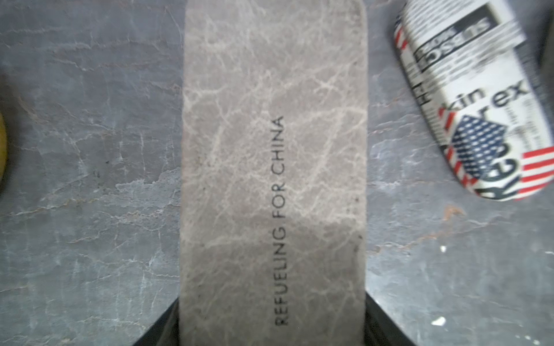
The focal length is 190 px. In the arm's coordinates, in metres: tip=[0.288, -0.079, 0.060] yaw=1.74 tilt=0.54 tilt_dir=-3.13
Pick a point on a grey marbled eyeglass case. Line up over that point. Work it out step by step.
Grey marbled eyeglass case: at (273, 150)
Going straight down, the gripper lands at: (275, 284)
Error right in the picture ≈ -0.004 m
Error up in the picture ≈ 0.056 m
Picture right, in the arm's axes = (cos(yaw), sin(yaw)) = (cos(1.74), sin(1.74)) = (-0.168, 0.986)
Picture up, in the arm's axes = (-sin(yaw), cos(yaw)) = (-0.986, -0.168)
Move = error right × picture right + error up × picture up = -0.004 × (-0.168, 0.986) + 0.056 × (-0.986, -0.168) = (-0.055, -0.013) m
Target = tip + move = (0.288, -0.079) + (-0.055, -0.013) = (0.233, -0.092) m
Distance to move = √((-0.055)² + (-0.013)²) = 0.057 m
Lined up before moving (within 0.02 m)? 0.057 ≥ 0.02, so no
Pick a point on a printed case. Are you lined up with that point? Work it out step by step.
Printed case: at (477, 107)
Going straight down, the gripper lands at: (275, 284)
Error right in the picture ≈ 0.145 m
Error up in the picture ≈ 0.097 m
Picture right, in the arm's axes = (cos(yaw), sin(yaw)) = (cos(1.74), sin(1.74)) = (-0.168, 0.986)
Picture up, in the arm's axes = (-sin(yaw), cos(yaw)) = (-0.986, -0.168)
Move = error right × picture right + error up × picture up = 0.145 × (-0.168, 0.986) + 0.097 × (-0.986, -0.168) = (-0.120, 0.127) m
Target = tip + move = (0.288, -0.079) + (-0.120, 0.127) = (0.168, 0.048) m
Distance to move = √((-0.120)² + 0.127²) = 0.175 m
Lined up (within 0.02 m)? 0.175 ≥ 0.02, so no
